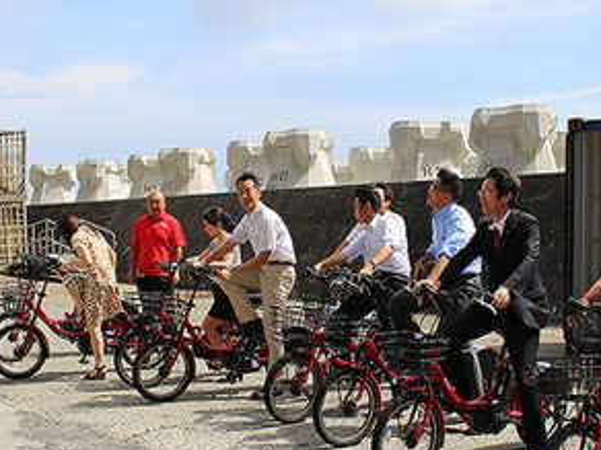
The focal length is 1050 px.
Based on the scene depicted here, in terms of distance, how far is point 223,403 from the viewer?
28.0 feet

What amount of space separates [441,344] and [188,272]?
331 centimetres

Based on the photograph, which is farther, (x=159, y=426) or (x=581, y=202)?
(x=581, y=202)

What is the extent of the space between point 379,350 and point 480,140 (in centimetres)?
1151

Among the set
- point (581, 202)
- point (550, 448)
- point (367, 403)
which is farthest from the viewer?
point (581, 202)

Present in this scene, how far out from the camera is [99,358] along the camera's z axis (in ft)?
32.1

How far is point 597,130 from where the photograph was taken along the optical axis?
10952mm

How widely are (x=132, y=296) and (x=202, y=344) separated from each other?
0.71 meters

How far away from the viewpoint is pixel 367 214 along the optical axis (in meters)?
8.67

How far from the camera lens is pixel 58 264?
1003cm

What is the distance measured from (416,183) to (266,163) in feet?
26.0

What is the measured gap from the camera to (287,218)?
1907 cm

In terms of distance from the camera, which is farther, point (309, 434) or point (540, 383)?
point (309, 434)

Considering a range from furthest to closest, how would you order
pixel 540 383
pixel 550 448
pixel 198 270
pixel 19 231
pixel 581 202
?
pixel 19 231, pixel 581 202, pixel 198 270, pixel 540 383, pixel 550 448

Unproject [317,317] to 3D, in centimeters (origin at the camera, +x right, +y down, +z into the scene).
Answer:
(13, 67, 759)

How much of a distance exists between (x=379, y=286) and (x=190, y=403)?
1928mm

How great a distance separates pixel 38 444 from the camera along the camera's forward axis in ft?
23.9

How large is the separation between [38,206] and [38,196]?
29.3 feet

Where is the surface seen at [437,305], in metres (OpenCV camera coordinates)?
(0.86, 0.51, 6.57)

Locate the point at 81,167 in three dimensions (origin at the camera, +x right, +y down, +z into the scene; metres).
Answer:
(-6.83, -1.79, 33.36)

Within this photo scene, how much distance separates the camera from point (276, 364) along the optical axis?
749 cm

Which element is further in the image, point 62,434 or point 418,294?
point 62,434

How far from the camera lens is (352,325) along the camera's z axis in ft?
22.6
